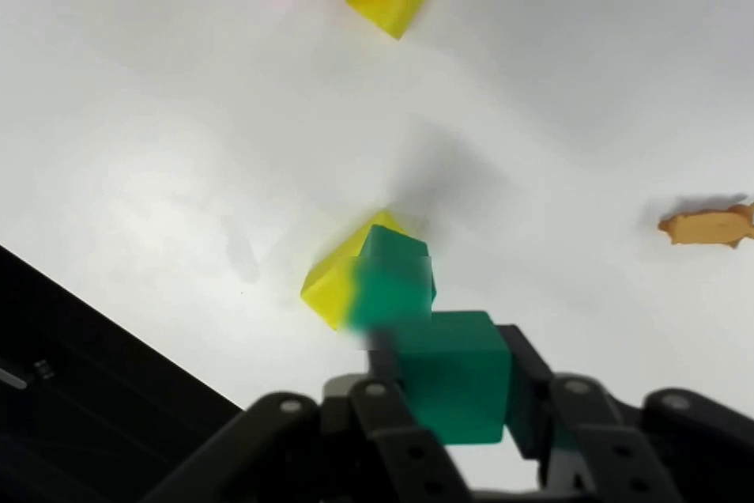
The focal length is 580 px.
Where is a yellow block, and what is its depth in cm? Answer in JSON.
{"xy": [326, 291], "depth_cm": 30.0}
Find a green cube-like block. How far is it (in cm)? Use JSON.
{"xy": [393, 277], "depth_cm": 23.3}
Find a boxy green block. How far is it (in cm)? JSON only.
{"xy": [453, 353], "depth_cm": 14.9}
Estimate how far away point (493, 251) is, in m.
0.317
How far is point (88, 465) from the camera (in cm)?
134.1
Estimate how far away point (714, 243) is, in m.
0.292
